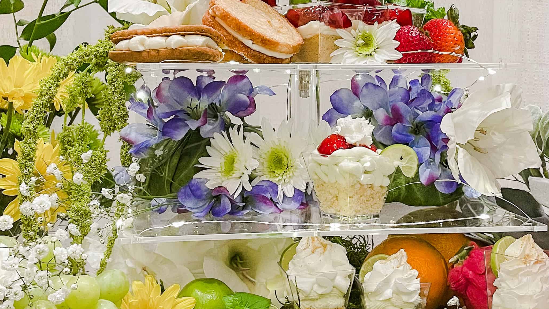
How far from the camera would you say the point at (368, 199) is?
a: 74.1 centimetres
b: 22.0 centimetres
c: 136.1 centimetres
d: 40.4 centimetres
a: 74.1 centimetres
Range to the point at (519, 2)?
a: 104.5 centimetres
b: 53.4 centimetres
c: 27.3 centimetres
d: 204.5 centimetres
a: 104.5 centimetres
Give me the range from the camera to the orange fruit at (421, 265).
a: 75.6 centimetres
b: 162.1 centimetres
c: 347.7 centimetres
a: 75.6 centimetres
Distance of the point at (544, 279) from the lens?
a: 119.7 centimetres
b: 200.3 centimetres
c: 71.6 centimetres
c: 71.6 centimetres
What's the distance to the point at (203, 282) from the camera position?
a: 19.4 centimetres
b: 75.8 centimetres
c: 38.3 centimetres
b: 75.8 centimetres
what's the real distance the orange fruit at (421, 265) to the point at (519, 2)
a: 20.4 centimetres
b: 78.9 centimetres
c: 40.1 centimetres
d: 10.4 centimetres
c: 40.1 centimetres
